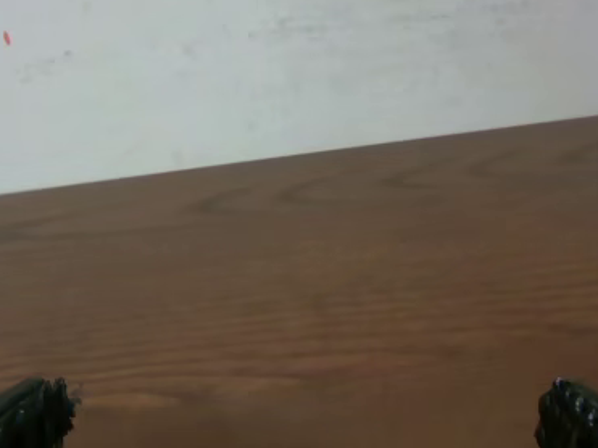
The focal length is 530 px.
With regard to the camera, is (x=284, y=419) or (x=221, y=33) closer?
(x=284, y=419)

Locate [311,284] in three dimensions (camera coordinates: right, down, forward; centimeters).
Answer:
(1.0, 4.7, 40.5)

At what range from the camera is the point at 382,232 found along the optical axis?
1.505 ft

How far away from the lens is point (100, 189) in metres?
0.59

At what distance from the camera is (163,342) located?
0.36 m

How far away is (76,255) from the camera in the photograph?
0.47 metres

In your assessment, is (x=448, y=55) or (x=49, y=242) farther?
(x=448, y=55)

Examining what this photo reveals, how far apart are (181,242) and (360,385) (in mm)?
229

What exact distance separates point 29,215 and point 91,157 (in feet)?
0.30

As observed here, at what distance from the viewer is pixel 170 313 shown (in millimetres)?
389

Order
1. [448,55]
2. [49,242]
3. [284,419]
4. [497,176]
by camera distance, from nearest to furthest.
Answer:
[284,419]
[49,242]
[497,176]
[448,55]

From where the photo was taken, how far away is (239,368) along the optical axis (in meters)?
0.34

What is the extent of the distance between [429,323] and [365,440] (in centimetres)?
10.4

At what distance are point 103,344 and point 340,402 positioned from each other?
0.17m

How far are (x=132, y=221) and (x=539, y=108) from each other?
0.50m

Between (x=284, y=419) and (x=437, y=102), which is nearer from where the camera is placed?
(x=284, y=419)

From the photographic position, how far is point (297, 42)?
566mm

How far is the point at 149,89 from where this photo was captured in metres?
0.57

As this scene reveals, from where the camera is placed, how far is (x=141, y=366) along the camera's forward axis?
0.34 m

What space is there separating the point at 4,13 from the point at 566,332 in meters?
0.57

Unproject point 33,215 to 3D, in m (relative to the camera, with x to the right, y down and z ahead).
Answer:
(-0.278, -0.009, 0.547)

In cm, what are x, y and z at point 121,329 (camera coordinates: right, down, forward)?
(-12.8, 7.6, 37.7)

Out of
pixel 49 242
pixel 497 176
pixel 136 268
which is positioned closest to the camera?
pixel 136 268
